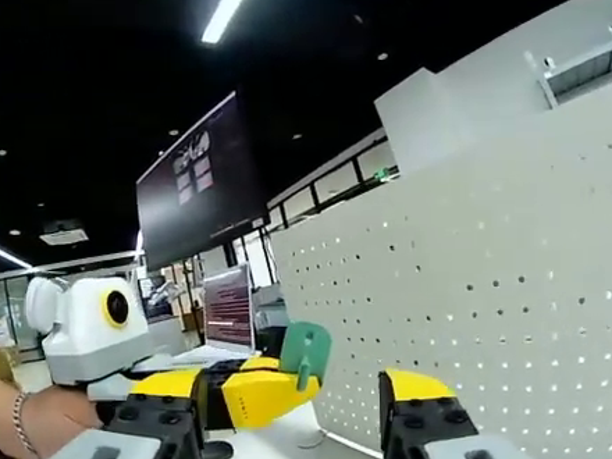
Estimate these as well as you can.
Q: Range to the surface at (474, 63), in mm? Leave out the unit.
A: 2132
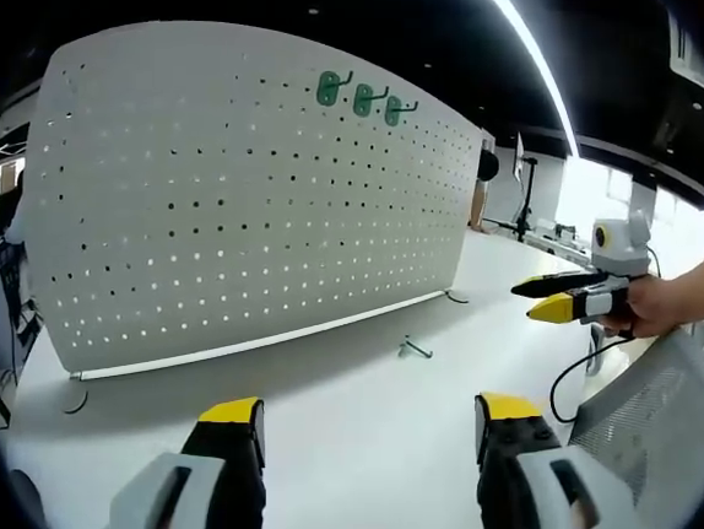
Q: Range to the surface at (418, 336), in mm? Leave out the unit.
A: 380
